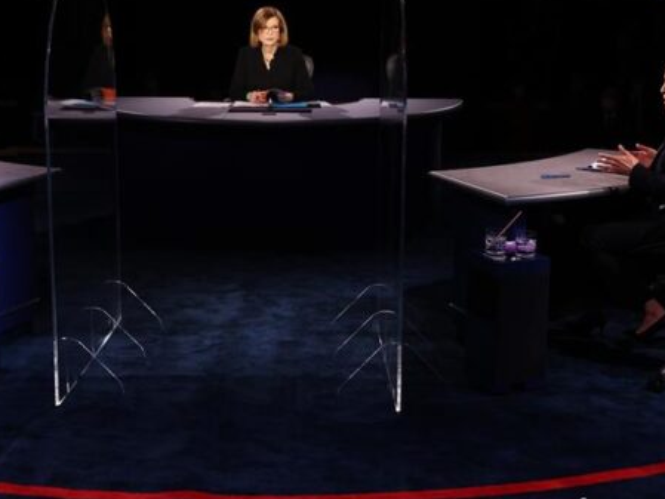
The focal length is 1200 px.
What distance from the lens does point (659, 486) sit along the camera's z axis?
13.1ft

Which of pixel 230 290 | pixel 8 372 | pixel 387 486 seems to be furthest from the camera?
pixel 230 290

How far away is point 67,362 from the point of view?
5150 mm

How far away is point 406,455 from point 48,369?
1770mm

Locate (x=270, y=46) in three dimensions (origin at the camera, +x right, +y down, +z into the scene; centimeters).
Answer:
(-41, -135, 796)

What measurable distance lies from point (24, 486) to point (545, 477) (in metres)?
1.73

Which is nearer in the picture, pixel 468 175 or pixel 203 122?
pixel 468 175

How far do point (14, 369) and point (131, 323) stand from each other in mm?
861

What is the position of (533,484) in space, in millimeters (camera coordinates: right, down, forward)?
(663, 776, 3978)

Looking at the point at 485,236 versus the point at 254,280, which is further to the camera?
the point at 254,280

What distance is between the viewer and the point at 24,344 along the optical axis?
551 centimetres

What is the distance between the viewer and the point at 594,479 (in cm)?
404

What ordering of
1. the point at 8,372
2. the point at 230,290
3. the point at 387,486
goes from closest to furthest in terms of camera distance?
the point at 387,486 → the point at 8,372 → the point at 230,290

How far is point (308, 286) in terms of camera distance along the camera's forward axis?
671cm

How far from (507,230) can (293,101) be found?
3.33 m

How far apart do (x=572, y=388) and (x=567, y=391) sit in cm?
4

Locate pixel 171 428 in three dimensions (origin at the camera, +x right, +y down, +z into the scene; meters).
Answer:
(-0.60, 0.67, 4.44)

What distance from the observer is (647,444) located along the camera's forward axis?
436 centimetres

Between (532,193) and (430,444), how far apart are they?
4.18 ft

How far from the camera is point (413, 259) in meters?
7.42

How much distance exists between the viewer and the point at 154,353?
539 cm

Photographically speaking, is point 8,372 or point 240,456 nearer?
point 240,456

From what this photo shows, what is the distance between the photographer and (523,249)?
485 cm
